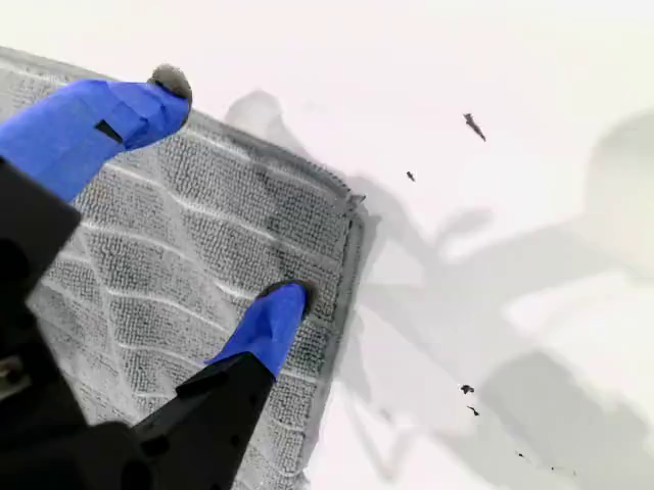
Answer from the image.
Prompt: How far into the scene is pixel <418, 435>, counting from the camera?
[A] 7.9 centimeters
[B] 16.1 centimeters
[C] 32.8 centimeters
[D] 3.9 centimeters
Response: B

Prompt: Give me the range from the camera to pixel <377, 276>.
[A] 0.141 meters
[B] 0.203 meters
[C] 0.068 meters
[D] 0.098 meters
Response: A

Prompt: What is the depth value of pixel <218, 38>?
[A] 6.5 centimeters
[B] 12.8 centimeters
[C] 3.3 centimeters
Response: B

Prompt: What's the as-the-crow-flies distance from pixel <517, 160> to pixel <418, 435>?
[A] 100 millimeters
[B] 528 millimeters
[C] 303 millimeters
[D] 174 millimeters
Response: A

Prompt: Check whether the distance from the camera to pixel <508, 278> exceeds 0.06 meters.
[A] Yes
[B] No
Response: A

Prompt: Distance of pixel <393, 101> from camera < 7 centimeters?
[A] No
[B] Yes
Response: A

